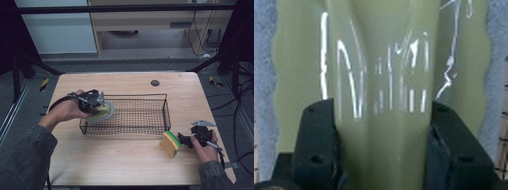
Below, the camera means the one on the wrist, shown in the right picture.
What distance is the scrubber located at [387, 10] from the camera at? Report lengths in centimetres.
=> 8.7 cm
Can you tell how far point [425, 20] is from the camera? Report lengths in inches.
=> 3.4 in
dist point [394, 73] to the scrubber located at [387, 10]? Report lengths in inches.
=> 0.5 in
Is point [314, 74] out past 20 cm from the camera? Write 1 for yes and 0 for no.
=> 0
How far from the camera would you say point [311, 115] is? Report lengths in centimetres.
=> 9.1 cm
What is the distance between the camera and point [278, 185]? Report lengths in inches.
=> 2.8 in
